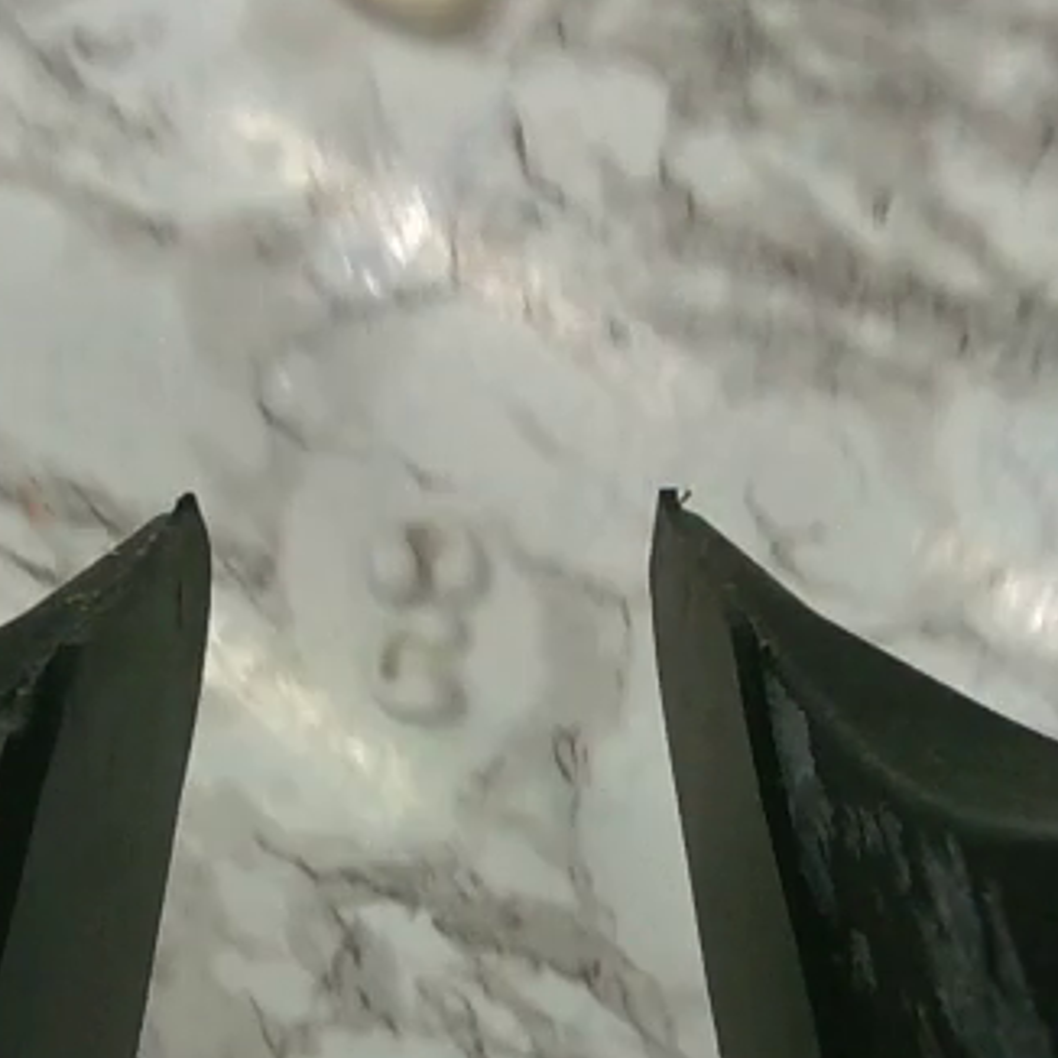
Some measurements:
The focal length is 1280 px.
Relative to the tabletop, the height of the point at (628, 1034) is 0.00 metres.
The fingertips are 0.17 metres off the tabletop.
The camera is 0.31 metres above the tabletop.
